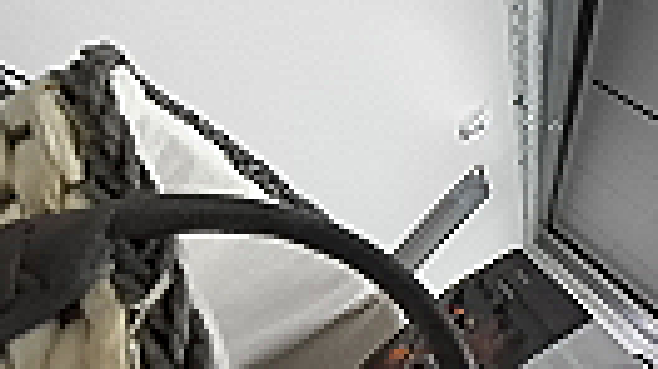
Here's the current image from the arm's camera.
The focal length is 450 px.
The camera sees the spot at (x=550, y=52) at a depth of 132 centimetres.
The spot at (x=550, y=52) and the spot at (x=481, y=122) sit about 29 centimetres from each other.
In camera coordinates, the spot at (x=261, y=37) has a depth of 71 centimetres.
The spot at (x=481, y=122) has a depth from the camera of 141 centimetres.
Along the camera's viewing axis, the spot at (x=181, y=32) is 62 centimetres out.
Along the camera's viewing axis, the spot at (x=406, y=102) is 109 centimetres out.
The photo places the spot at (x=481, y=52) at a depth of 116 centimetres.
